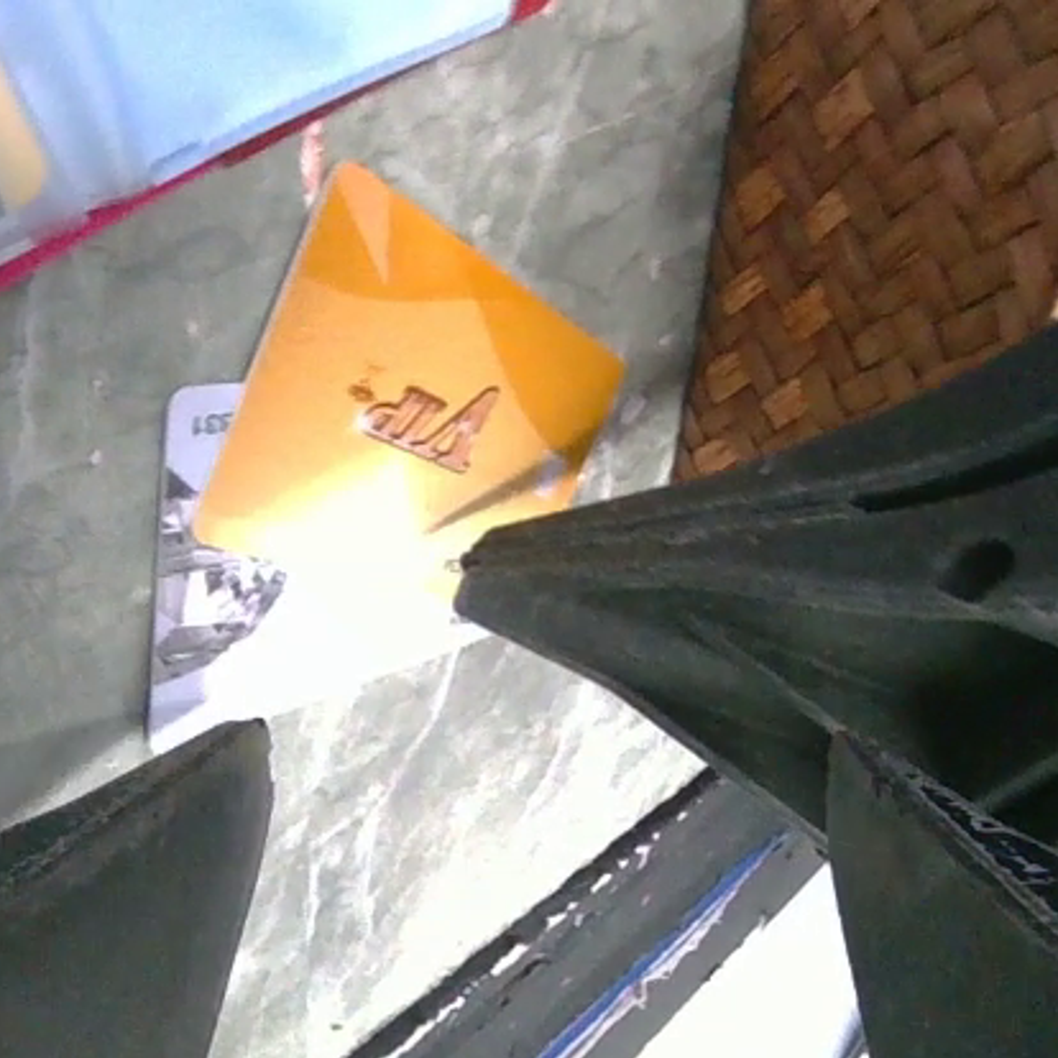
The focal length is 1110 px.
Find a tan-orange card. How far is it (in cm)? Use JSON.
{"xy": [430, 389], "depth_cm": 17.4}
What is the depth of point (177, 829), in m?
0.12
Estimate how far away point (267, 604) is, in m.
0.16
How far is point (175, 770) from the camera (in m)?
0.12
